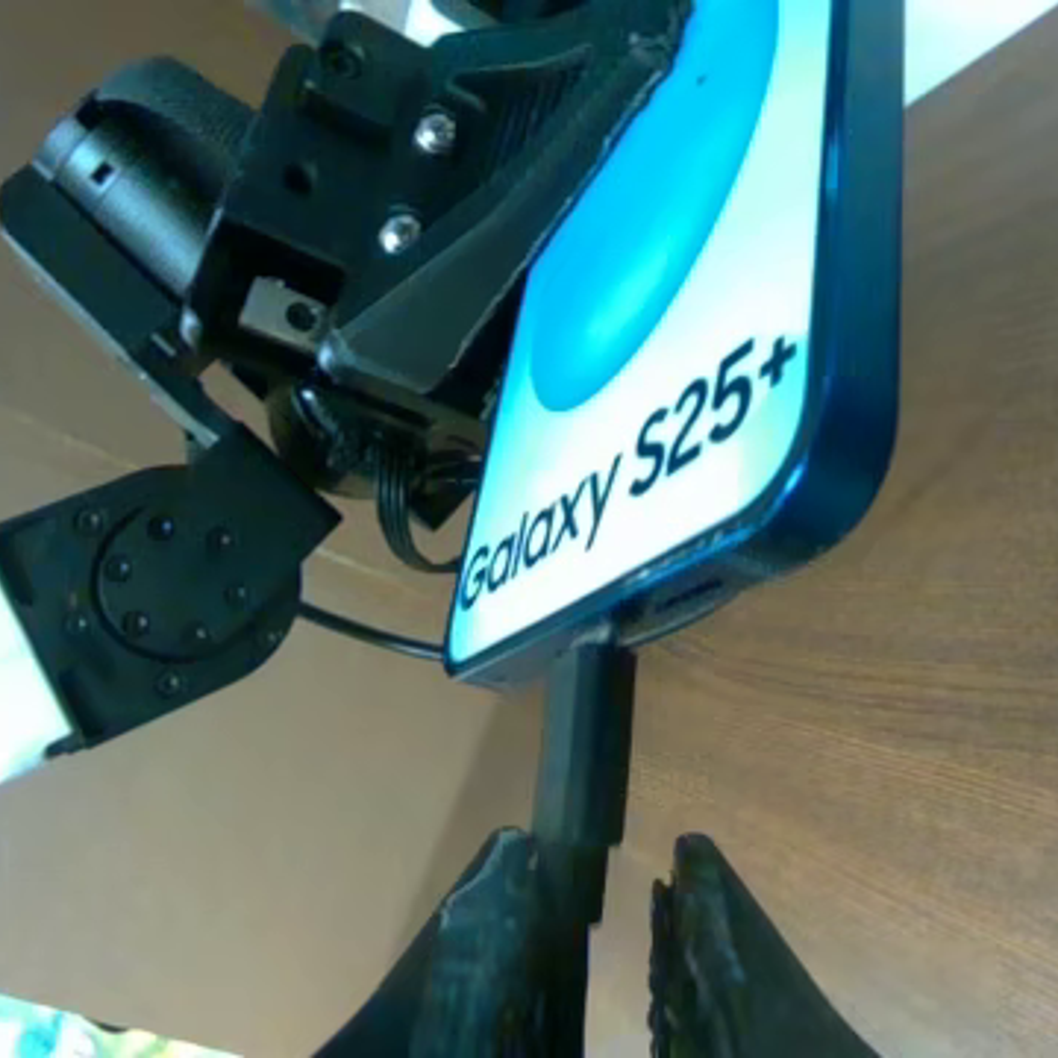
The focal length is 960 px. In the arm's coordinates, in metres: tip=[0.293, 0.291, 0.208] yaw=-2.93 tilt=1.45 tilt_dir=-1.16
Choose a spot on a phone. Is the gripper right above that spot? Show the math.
Phone: pixel (700, 383)
Where the gripper would land: (610, 876)
Offset right in the image ~ 0.041 m
Offset up in the image ~ 0.022 m
Image right, in the arm's axes = (cos(yaw), sin(yaw)) = (cos(-2.93), sin(-2.93)) = (-0.978, -0.210)
Image up, in the arm's axes = (-sin(yaw), cos(yaw)) = (0.210, -0.978)
Move = offset right * image right + offset up * image up = 0.041 * (-0.978, -0.210) + 0.022 * (0.210, -0.978) = (-0.035, -0.030) m
Goal = tip + move = (0.293, 0.291) + (-0.035, -0.030) = (0.258, 0.261) m
Distance to move = sqrt((-0.035)**2 + (-0.030)**2) = 0.046 m
Lined up (within 0.02 m)? 0.046 >= 0.02, so no
